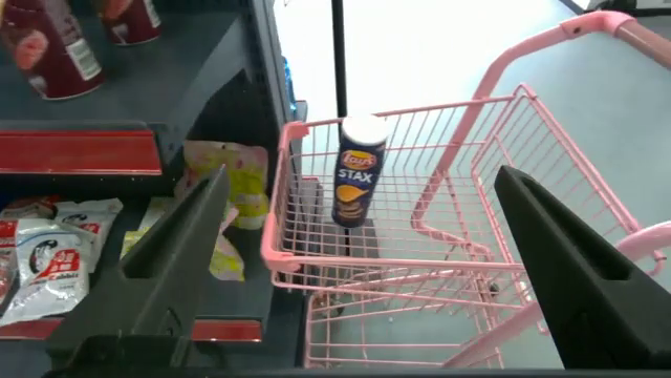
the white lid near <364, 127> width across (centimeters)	7
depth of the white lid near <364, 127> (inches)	20
